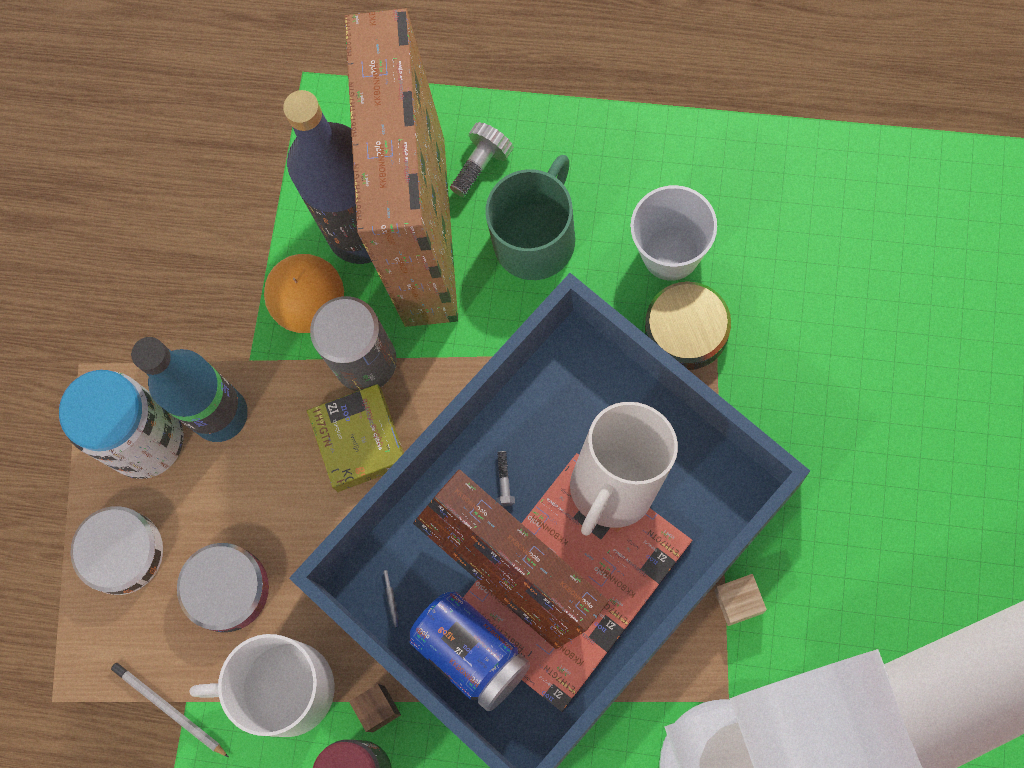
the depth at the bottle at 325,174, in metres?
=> 1.32 m or so.
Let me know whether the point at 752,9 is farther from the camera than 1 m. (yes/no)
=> yes
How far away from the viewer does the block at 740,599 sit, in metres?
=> 1.37 m or so.
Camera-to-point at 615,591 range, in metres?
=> Around 1.40 m.
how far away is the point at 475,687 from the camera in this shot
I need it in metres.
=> Close to 1.33 m.
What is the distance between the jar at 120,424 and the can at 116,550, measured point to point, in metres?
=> Roughly 0.15 m.
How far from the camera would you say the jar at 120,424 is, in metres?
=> Maybe 1.35 m.
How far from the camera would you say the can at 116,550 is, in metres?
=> It's roughly 1.43 m from the lens.
